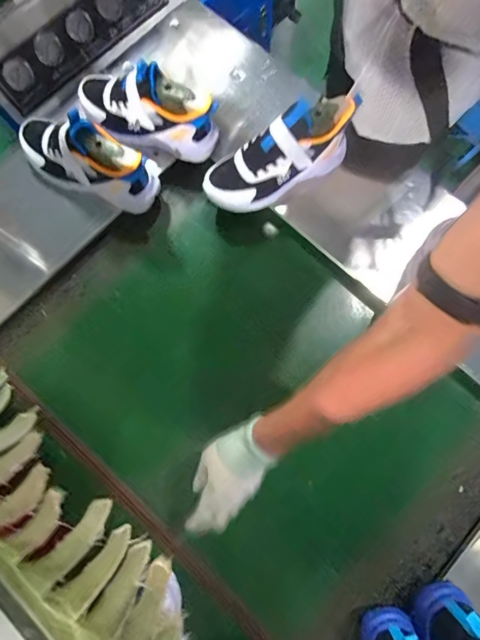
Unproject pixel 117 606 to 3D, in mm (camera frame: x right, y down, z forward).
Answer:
(-144, 335, 427)

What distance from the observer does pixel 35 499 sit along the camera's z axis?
0.457m

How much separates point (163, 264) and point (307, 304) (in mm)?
284

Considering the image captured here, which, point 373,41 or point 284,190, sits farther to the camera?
point 284,190

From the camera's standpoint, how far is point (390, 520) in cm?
62.8

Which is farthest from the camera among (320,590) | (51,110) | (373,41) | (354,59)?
(51,110)

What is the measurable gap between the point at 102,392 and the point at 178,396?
13.9 centimetres

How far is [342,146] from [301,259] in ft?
0.680

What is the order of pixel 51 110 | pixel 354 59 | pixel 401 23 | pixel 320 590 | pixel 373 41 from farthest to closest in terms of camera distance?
pixel 51 110, pixel 320 590, pixel 354 59, pixel 373 41, pixel 401 23

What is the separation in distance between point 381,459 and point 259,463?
13.51 inches

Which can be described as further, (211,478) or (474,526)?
(474,526)

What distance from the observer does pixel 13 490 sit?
458 mm

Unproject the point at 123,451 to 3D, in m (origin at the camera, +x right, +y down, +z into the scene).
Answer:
(-0.211, 0.238, 0.663)

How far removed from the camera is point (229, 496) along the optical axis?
0.457 metres

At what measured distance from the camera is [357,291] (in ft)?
2.253

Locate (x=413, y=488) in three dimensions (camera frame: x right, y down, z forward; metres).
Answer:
(0.301, 0.292, 0.633)

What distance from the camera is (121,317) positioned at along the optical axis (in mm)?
675

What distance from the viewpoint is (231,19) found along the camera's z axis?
989mm

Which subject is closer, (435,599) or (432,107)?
(432,107)

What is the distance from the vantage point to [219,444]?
0.463 meters

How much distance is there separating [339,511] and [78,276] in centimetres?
63.7

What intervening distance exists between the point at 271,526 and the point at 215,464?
0.335 meters

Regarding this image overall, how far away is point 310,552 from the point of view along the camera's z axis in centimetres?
65.5
